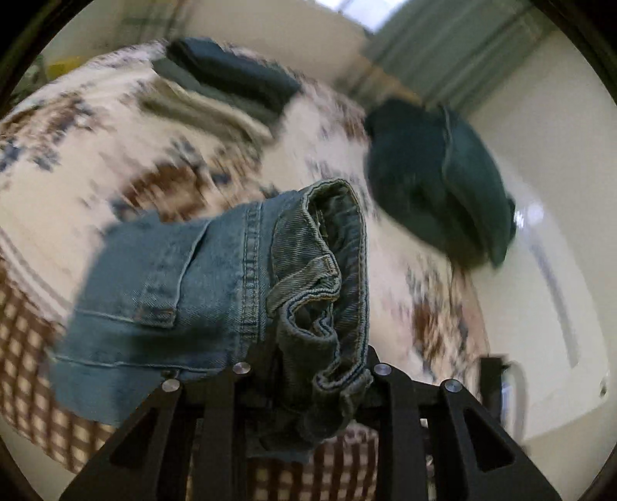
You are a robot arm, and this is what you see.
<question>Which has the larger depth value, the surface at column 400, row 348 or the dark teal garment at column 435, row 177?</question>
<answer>The dark teal garment at column 435, row 177.</answer>
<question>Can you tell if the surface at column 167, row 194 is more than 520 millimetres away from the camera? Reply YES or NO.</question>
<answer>NO.</answer>
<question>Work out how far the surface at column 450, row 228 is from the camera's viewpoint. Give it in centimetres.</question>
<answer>Approx. 61.4 centimetres.</answer>
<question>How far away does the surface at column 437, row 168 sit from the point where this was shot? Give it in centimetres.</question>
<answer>Approx. 49.7 centimetres.</answer>
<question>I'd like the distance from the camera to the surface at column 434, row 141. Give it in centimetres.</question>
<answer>Approx. 56.2 centimetres.</answer>
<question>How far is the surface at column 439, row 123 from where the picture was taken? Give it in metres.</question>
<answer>Approx. 0.655 metres.</answer>
